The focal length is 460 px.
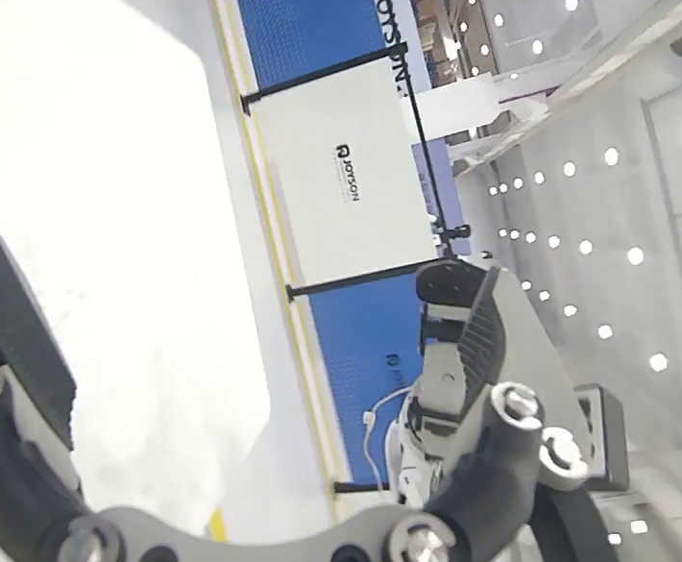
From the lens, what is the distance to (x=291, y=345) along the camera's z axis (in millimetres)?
3349

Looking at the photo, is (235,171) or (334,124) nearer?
(235,171)

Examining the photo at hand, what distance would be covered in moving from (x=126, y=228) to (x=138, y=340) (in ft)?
0.358

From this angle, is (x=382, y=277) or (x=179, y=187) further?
(x=382, y=277)

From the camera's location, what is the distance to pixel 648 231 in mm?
7447

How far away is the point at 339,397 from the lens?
3.680 meters

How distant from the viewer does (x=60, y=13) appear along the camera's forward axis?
0.358 m

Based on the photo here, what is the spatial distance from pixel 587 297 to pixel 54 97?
30.266 feet

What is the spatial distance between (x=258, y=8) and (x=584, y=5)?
6.375 meters

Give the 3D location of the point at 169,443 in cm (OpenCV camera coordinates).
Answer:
(-17.2, 16.5, 45.0)

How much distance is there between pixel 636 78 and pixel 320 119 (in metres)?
6.160

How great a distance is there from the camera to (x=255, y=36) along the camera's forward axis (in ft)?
10.281

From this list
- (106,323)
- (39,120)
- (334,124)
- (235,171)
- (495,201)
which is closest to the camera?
(39,120)

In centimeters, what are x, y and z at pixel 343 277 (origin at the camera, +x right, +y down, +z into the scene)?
(1.5, -3.0, 343.8)

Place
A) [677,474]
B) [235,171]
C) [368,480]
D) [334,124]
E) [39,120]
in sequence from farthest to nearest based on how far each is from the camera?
[677,474]
[368,480]
[334,124]
[235,171]
[39,120]

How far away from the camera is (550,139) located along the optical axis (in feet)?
27.271

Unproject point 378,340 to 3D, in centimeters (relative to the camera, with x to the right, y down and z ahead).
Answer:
(27.3, 43.6, 351.0)

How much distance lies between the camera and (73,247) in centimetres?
33.8

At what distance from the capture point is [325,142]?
3232 millimetres

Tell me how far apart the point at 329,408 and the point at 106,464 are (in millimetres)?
3453

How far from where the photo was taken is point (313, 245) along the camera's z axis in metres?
3.429

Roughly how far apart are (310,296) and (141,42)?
3045 millimetres

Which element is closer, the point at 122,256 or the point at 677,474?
the point at 122,256
